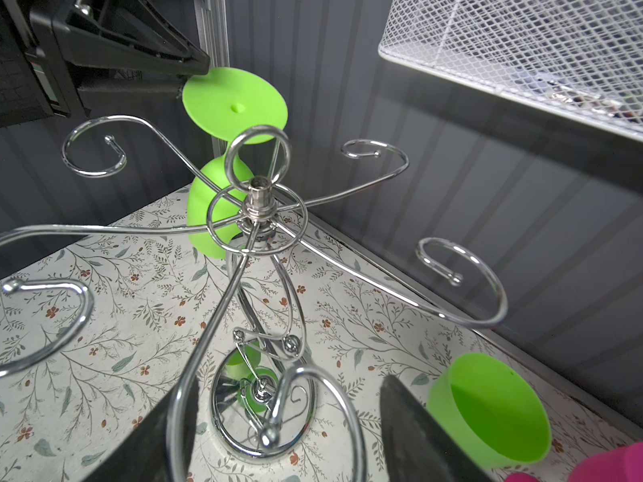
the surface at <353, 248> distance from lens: 59.4 centimetres
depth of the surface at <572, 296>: 43.3 centimetres
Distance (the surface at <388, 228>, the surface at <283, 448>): 39.1 centimetres
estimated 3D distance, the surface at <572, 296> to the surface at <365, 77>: 42.7 centimetres
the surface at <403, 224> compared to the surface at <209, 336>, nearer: The surface at <209, 336>
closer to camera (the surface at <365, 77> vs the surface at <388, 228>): The surface at <365, 77>
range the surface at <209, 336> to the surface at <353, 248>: 50.7 centimetres
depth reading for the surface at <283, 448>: 34.5 centimetres
